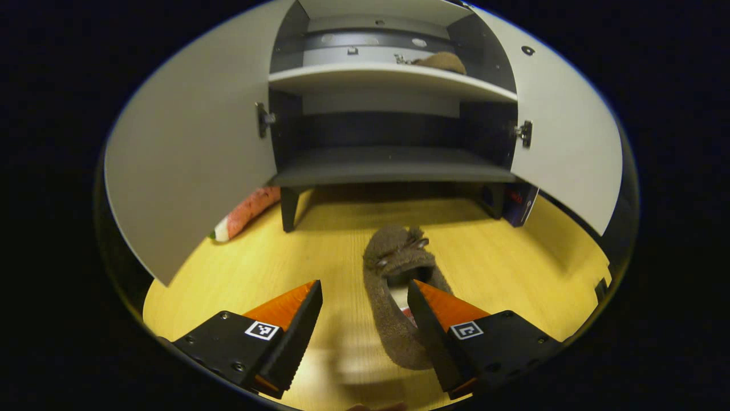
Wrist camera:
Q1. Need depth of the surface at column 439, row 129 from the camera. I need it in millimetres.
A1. 455mm

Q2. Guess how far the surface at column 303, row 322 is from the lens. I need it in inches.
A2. 3.5in

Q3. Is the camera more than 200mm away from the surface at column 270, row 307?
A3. nope

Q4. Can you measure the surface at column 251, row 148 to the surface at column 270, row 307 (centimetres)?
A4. 20.2cm

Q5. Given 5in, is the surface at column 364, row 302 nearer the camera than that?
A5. nope

